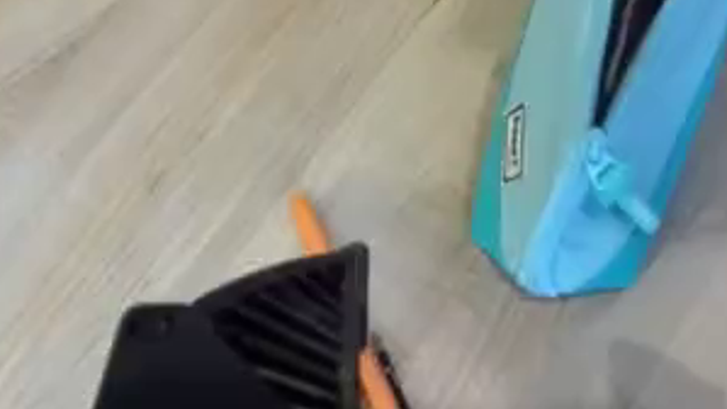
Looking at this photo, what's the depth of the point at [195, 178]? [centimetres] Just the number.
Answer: 42.8
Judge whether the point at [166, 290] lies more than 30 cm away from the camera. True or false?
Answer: true
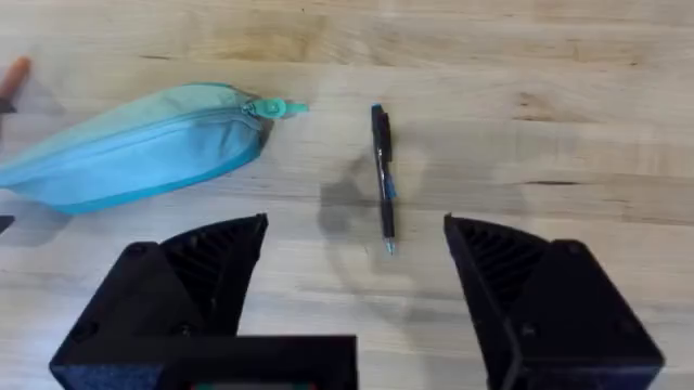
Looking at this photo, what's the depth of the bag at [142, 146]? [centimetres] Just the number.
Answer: 31.4
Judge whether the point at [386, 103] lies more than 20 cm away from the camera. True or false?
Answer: true
